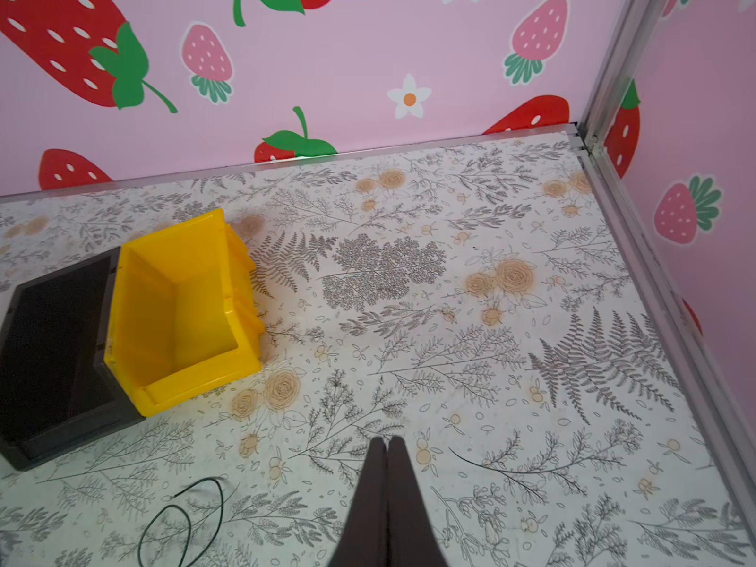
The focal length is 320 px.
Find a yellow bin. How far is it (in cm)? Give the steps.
Location: (186, 325)
Edges: (147, 235), (211, 389)
Size in pixels = √((211 - 147)² + (389 - 235)²) = 167 px
Physical size ≈ 18.6 cm
Distance = focal length × physical size / size in pixels = 320 × 18.6 / 167 = 35.6 cm
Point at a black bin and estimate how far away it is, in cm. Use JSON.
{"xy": [51, 400], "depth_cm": 33.9}
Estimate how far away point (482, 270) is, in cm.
37.1
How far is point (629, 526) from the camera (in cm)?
24.1
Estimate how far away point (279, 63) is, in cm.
43.9
